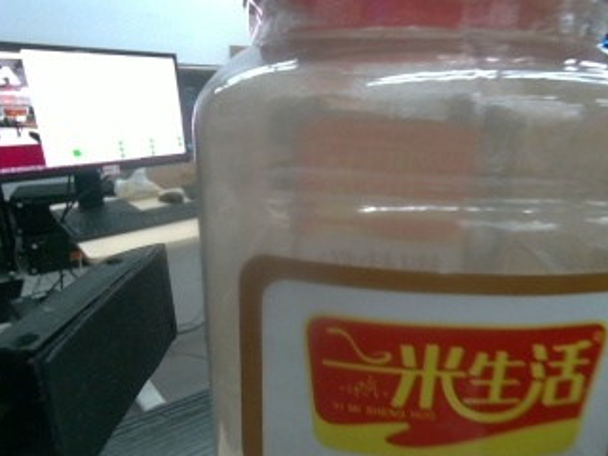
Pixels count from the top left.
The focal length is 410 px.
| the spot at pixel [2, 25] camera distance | 2.21 meters. |
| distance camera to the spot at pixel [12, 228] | 2.39 meters. |
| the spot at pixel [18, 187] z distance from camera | 2.49 meters. |
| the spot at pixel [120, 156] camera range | 1.34 meters. |
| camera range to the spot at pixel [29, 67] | 1.15 meters. |
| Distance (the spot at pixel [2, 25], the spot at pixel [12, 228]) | 1.06 meters. |
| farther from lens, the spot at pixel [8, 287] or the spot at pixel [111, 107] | The spot at pixel [8, 287]. |
